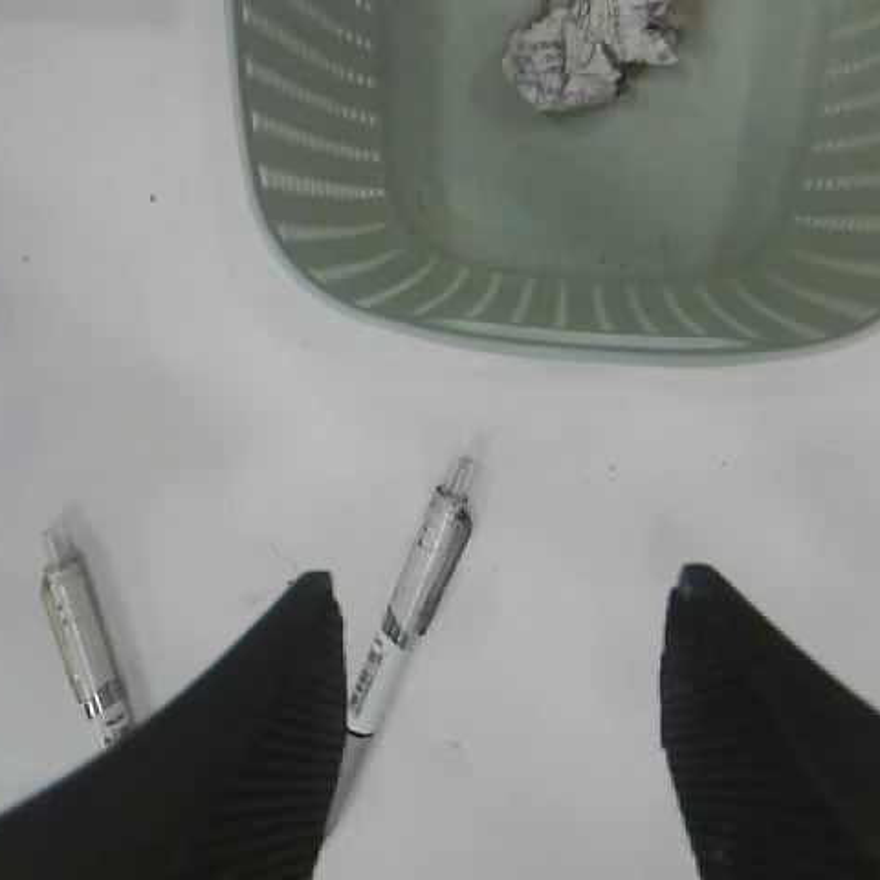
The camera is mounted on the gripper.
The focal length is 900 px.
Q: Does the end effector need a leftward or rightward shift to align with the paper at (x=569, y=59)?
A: right
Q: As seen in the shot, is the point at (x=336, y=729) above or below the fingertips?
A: below
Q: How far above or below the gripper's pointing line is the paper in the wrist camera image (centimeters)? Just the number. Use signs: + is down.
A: -5.7
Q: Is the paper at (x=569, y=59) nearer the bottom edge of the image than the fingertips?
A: no
